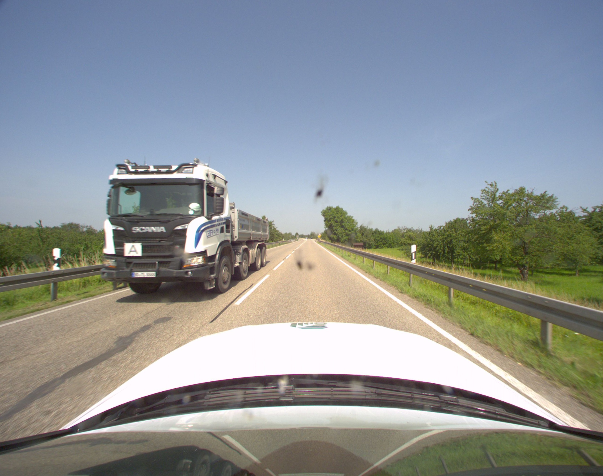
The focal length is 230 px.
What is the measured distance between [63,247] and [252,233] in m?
29.8

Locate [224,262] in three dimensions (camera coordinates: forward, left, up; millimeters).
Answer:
(6343, 2292, -727)

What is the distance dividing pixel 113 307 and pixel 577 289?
3046 cm

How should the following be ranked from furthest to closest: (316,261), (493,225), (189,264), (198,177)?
(493,225)
(316,261)
(198,177)
(189,264)

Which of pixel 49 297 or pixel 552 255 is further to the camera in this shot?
pixel 552 255

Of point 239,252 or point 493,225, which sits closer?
point 239,252

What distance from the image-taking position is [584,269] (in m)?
33.6

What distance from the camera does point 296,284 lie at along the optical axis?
741 centimetres

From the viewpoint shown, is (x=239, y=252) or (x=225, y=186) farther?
(x=239, y=252)

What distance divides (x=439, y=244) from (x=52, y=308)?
1479 inches

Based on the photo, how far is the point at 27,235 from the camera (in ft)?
117

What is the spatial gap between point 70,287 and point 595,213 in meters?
62.1

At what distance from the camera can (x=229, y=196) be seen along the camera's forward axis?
283 inches

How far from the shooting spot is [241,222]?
337 inches

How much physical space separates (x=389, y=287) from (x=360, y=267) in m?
4.45

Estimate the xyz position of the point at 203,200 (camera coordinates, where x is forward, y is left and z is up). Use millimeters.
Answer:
(7879, 3573, 1234)

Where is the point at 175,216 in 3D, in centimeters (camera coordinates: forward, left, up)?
(810, 467, 71)

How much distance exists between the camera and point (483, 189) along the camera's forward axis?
23894 millimetres

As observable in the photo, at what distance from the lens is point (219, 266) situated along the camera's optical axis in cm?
618

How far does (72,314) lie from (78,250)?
29831 mm

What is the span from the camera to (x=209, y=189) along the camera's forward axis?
249 inches

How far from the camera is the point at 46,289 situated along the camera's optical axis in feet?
23.1

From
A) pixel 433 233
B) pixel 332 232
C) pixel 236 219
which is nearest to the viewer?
pixel 236 219
